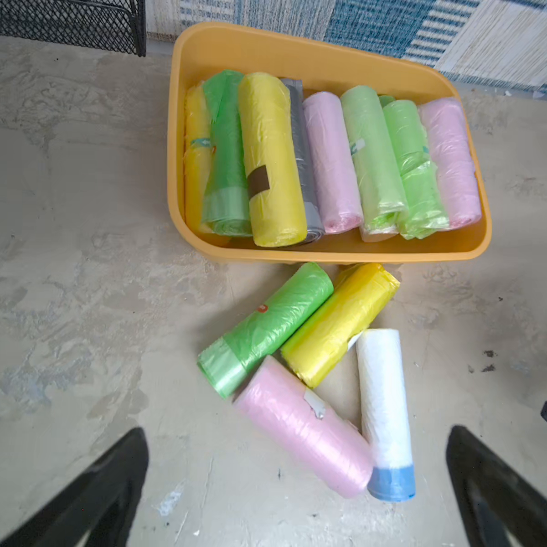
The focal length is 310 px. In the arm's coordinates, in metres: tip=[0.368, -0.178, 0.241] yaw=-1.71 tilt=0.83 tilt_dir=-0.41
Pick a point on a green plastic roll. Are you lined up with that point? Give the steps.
Green plastic roll: at (233, 356)
Spot straight below the gripper: (240, 398)
Offset right in the image ≈ -0.008 m
Offset up in the image ≈ 0.032 m
Image right, in the arm's axes = (cos(yaw), sin(yaw)) = (cos(-1.71), sin(-1.71)) = (-0.139, -0.990)
Image up, in the arm's axes = (-sin(yaw), cos(yaw)) = (0.990, -0.139)
Move = offset right · image right + offset up · image up = -0.008 · (-0.139, -0.990) + 0.032 · (0.990, -0.139) = (0.033, 0.003) m
New position = tip + move = (0.368, -0.178) + (0.033, 0.003) = (0.401, -0.175) m
Distance to move = √(0.033² + 0.003²) = 0.033 m
Lined up (within 0.02 m)? 0.033 ≥ 0.02, so no
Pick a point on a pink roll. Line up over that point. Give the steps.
Pink roll: at (275, 401)
Spot straight below the gripper: (240, 398)
Offset right in the image ≈ 0.029 m
Offset up in the image ≈ -0.003 m
Image right, in the arm's axes = (cos(yaw), sin(yaw)) = (cos(-1.71), sin(-1.71)) = (-0.139, -0.990)
Image up, in the arm's axes = (-sin(yaw), cos(yaw)) = (0.990, -0.139)
Move = offset right · image right + offset up · image up = 0.029 · (-0.139, -0.990) + (-0.003) · (0.990, -0.139) = (-0.007, -0.028) m
New position = tip + move = (0.368, -0.178) + (-0.007, -0.028) = (0.361, -0.206) m
Distance to move = √((-0.007)² + (-0.028)²) = 0.029 m
Lined up before moving (within 0.02 m)? 0.029 ≥ 0.02, so no
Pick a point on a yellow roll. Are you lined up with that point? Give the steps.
Yellow roll: at (312, 352)
Spot straight below the gripper: (240, 398)
Offset right in the image ≈ 0.065 m
Offset up in the image ≈ 0.036 m
Image right, in the arm's axes = (cos(yaw), sin(yaw)) = (cos(-1.71), sin(-1.71)) = (-0.139, -0.990)
Image up, in the arm's axes = (-sin(yaw), cos(yaw)) = (0.990, -0.139)
Move = offset right · image right + offset up · image up = 0.065 · (-0.139, -0.990) + 0.036 · (0.990, -0.139) = (0.027, -0.069) m
New position = tip + move = (0.368, -0.178) + (0.027, -0.069) = (0.395, -0.247) m
Distance to move = √(0.027² + (-0.069)²) = 0.074 m
Lined up (within 0.02 m)? 0.074 ≥ 0.02, so no
